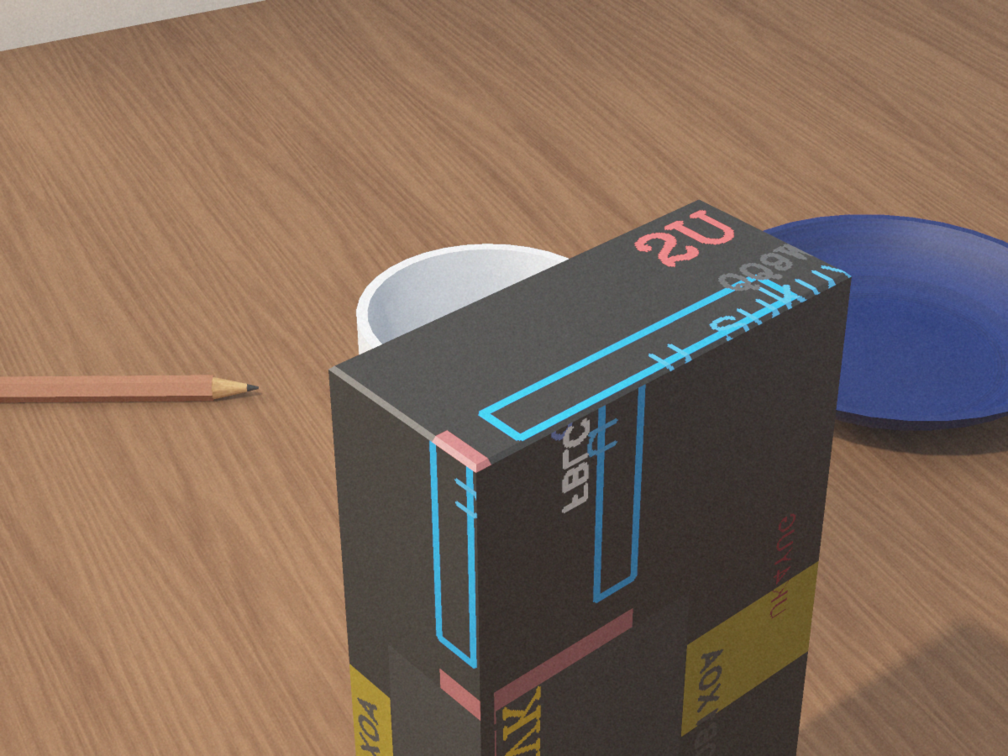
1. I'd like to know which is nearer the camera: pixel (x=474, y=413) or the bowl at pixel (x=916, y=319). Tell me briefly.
Pixel (x=474, y=413) is closer.
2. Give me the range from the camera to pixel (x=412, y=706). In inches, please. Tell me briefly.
It's roughly 13.4 inches from the lens.
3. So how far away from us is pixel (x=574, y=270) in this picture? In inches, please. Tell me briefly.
The depth is 13.5 inches.
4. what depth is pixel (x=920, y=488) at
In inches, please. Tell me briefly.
The camera is 22.7 inches from pixel (x=920, y=488).
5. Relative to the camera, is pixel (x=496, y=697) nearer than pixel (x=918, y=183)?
Yep.
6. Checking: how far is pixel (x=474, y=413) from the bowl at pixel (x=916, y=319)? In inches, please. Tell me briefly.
Roughly 14.9 inches.
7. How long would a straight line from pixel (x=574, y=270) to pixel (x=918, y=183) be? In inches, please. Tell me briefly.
That's roughly 17.1 inches.
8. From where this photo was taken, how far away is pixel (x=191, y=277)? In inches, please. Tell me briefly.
Approximately 27.0 inches.
